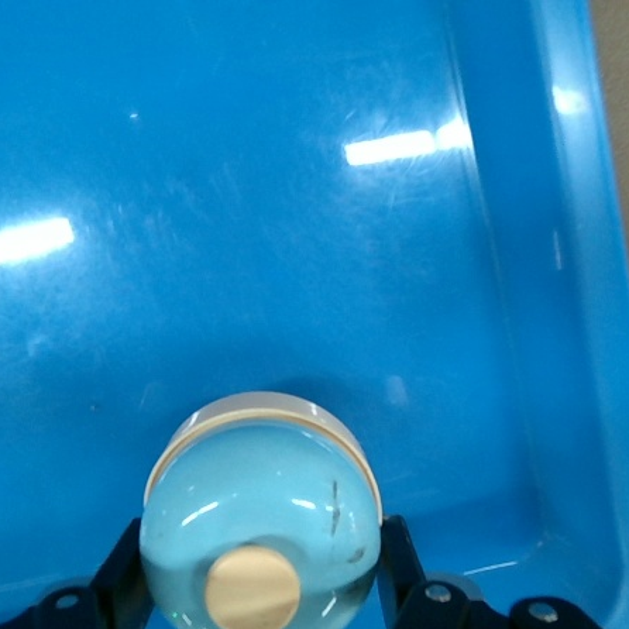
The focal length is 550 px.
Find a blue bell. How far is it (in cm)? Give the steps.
Position in the image: (263, 543)
Edge pixels: (143, 513), (380, 542)
Span in pixels = √((380 - 143)² + (542 - 513)²) = 239 px
Actual span ≈ 5.4 cm
Distance from the camera = focal length × actual span / span in pixels = 550 × 5.4 / 239 = 12.4 cm
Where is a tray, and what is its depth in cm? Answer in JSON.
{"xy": [271, 212], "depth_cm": 16.3}
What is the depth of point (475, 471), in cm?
17.6
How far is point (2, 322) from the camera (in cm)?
16.9
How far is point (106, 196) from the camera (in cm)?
16.3
